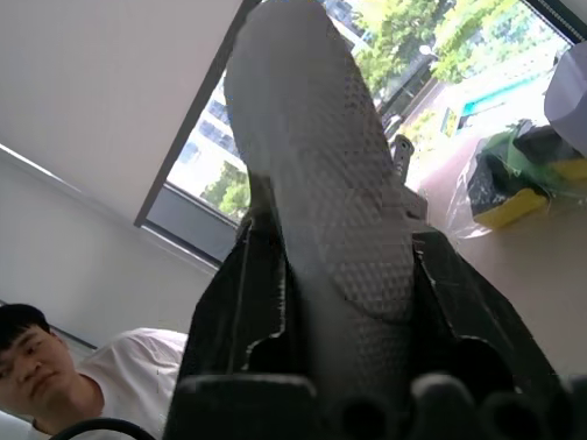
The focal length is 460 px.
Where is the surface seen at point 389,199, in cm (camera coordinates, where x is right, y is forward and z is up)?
(1.4, 6.7, 0.3)

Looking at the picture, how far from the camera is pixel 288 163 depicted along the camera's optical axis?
6.8 centimetres

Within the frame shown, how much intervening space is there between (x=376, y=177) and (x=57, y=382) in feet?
3.322

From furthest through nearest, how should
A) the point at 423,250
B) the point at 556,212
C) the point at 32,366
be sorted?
the point at 32,366 > the point at 556,212 > the point at 423,250

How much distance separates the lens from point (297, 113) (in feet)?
0.225

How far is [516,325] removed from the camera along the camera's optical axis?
61 millimetres

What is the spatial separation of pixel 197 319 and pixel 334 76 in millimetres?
41

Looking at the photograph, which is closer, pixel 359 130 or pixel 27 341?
pixel 359 130

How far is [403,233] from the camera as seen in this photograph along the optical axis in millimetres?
67

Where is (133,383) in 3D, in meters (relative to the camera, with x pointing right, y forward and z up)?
(-0.323, 0.943, -0.330)

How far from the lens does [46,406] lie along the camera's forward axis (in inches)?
35.50

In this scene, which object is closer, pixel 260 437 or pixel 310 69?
pixel 260 437

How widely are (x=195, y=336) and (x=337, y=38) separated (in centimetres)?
5.1

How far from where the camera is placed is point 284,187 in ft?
0.226

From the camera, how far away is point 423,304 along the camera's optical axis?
0.064m

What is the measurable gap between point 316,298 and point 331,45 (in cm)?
4.0

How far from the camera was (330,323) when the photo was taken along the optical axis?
64 mm

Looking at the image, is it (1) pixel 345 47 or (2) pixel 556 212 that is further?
(2) pixel 556 212

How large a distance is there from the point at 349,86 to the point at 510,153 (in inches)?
17.14

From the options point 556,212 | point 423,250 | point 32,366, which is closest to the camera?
point 423,250

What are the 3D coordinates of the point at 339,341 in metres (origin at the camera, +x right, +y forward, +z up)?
(0.006, 0.064, -0.017)

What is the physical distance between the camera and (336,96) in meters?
0.069
